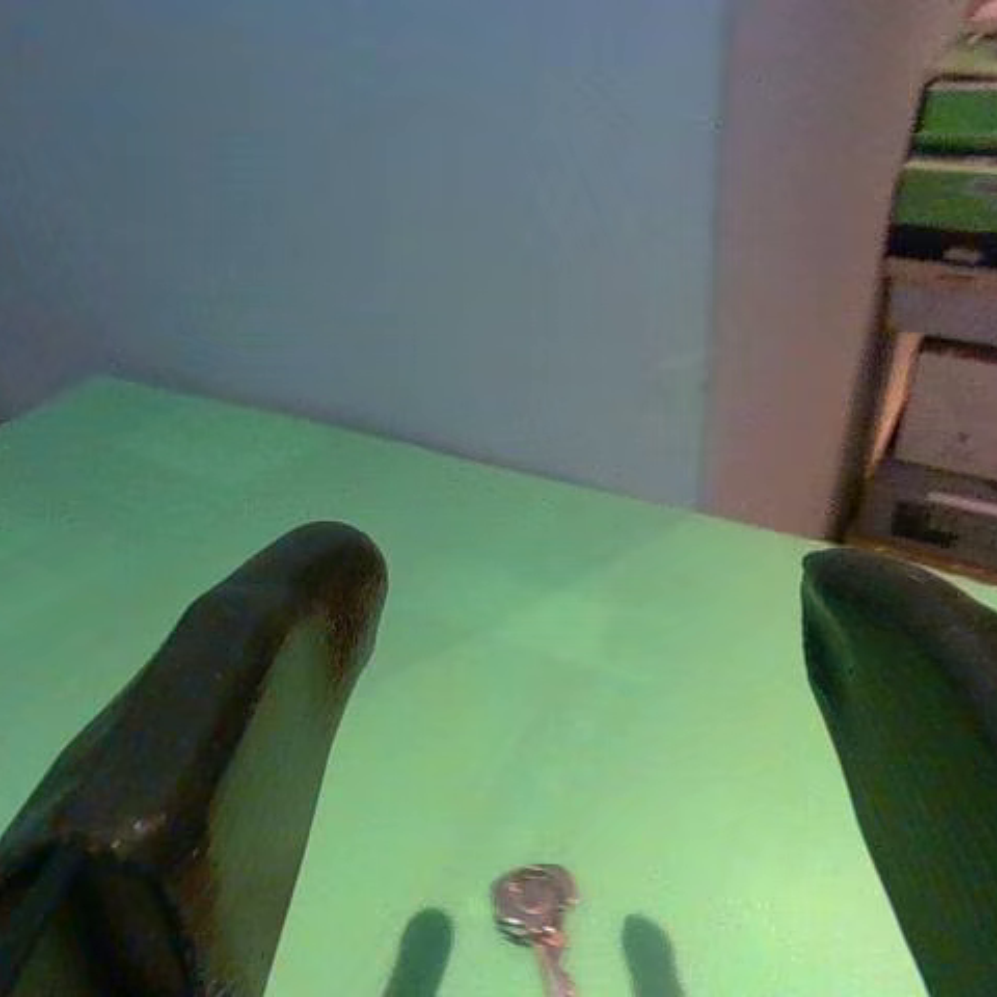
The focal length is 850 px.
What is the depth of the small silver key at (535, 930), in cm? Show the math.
True size ≈ 2.1 cm
Opposite edges: (499, 930), (566, 930)
Size in pixels = 566 - 499 = 67 px
Depth = focal length × true size / size in pixels = 850 × 2.1 / 67 = 26.6 cm
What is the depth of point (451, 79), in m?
0.36
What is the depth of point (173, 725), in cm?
6.3
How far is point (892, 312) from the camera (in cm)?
86.8
